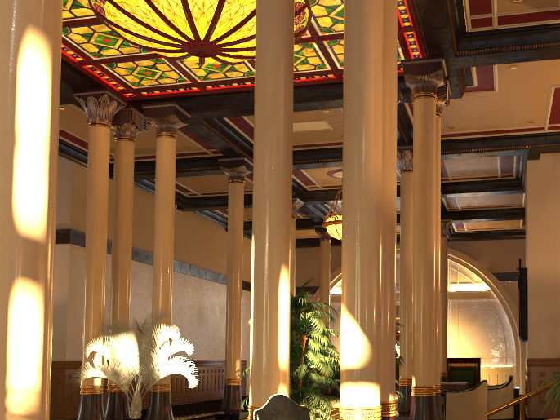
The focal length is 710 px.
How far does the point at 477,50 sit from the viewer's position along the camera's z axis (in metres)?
10.9

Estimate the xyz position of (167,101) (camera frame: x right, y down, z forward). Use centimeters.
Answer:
(-207, -195, 1388)

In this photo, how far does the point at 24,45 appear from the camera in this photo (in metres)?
3.19

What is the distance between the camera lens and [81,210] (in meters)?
17.3

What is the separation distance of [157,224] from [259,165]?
687 centimetres

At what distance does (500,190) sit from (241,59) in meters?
10.5

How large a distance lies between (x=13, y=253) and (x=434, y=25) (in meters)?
8.21

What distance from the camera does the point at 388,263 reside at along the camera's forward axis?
22.3 feet

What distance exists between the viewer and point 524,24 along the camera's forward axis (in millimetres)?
10575

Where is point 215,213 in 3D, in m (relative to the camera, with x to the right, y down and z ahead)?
(-2.07, 0.15, 23.83)

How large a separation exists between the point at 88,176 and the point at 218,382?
13150 millimetres

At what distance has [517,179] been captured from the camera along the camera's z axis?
62.1 ft

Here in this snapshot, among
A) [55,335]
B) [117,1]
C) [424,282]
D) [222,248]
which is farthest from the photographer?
[222,248]

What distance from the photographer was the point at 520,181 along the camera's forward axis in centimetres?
1894

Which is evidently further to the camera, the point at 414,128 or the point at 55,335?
the point at 55,335

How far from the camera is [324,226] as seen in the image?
735 inches

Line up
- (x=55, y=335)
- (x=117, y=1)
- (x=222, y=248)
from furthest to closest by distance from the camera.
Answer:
(x=222, y=248), (x=55, y=335), (x=117, y=1)

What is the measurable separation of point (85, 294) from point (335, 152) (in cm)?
691

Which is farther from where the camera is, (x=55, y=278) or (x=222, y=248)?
(x=222, y=248)

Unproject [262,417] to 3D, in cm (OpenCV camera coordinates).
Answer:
(-10, 131, 438)

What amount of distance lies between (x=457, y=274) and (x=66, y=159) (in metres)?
15.7

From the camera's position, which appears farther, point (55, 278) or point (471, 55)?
point (55, 278)

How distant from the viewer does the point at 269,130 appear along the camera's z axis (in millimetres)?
6502
